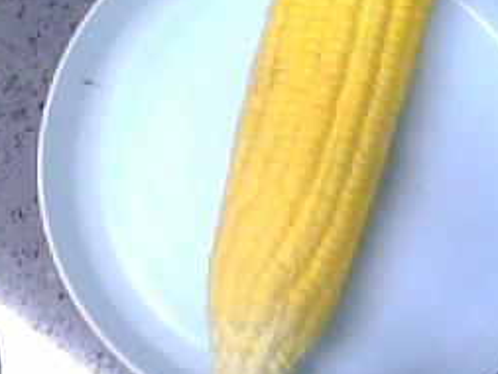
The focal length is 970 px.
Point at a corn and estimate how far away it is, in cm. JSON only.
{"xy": [319, 154], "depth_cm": 29.1}
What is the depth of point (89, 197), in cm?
33.2
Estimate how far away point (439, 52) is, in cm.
34.4
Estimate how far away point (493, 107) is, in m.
0.337
